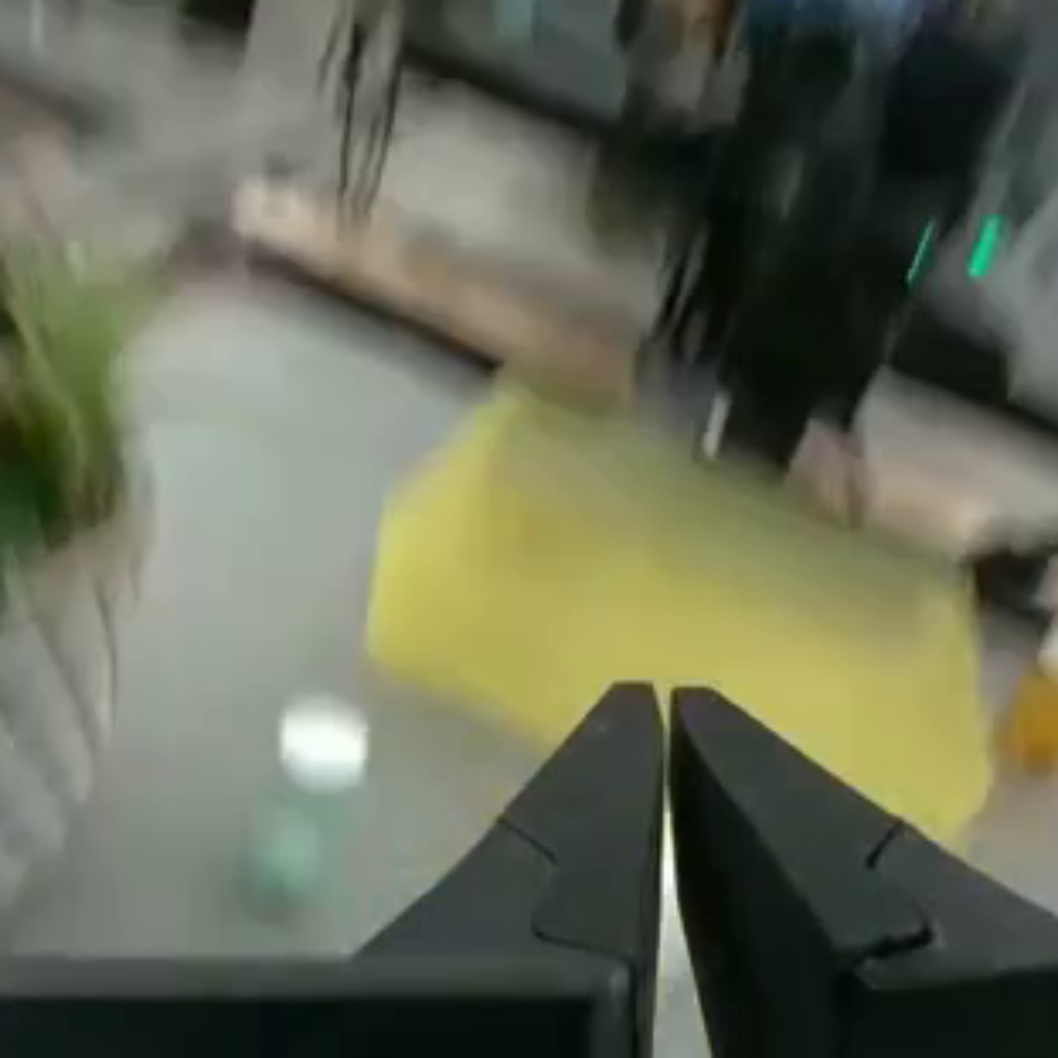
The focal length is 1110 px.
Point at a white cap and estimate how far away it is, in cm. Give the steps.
Pixel: (321, 726)
Edge pixels: (280, 745), (365, 745)
Apparent size = 365 − 280 = 85 px
Physical size ≈ 2.4 cm
Distance from the camera = focal length × physical size ÷ apparent size = 1110 × 2.4 ÷ 85 = 31.3 cm
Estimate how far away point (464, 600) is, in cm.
41.6
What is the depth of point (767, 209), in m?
0.464
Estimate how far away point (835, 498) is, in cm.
66.4
